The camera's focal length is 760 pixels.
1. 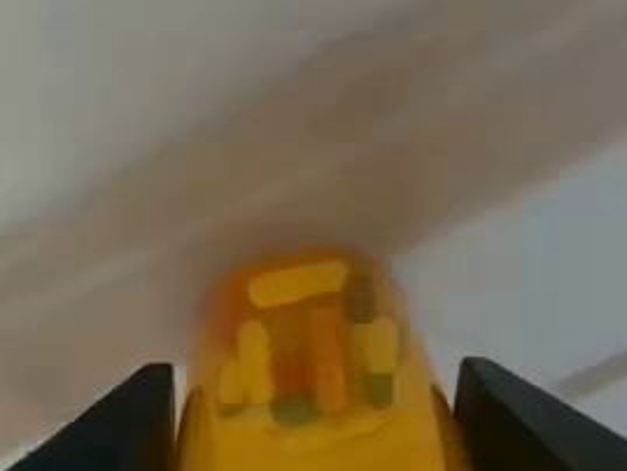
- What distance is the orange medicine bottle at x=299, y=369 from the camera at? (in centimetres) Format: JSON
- {"result_cm": 9.3}
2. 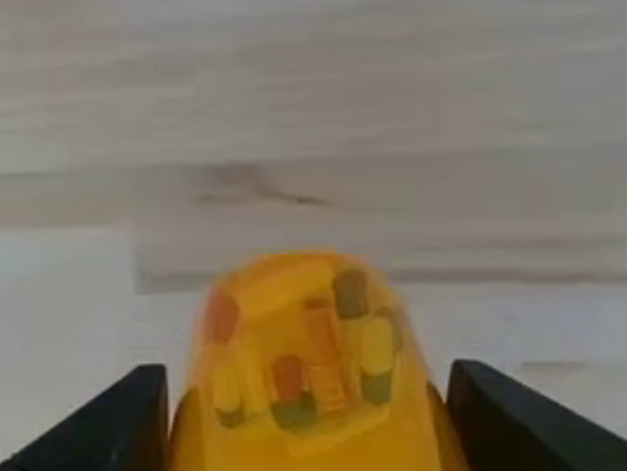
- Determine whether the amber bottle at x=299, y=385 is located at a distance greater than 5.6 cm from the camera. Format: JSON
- {"result": true}
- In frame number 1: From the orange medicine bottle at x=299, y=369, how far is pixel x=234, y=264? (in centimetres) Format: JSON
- {"result_cm": 4.2}
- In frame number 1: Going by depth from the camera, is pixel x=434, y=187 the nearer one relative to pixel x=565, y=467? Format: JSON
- {"result": false}
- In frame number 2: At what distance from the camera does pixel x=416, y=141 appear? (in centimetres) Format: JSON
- {"result_cm": 21.3}
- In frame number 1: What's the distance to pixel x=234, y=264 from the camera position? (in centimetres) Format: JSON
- {"result_cm": 13.1}
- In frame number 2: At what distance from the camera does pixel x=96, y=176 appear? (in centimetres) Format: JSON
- {"result_cm": 21.5}
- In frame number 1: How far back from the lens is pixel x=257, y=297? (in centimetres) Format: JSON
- {"result_cm": 11.4}
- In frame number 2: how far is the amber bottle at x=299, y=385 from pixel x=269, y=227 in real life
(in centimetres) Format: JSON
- {"result_cm": 13.6}
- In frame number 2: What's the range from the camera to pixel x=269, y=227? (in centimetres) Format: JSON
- {"result_cm": 21.8}
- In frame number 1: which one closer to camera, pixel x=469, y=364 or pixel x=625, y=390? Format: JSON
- {"result": "pixel x=469, y=364"}
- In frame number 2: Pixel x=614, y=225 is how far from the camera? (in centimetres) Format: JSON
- {"result_cm": 21.7}
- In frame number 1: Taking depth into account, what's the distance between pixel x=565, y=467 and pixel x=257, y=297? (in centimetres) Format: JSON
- {"result_cm": 5.3}
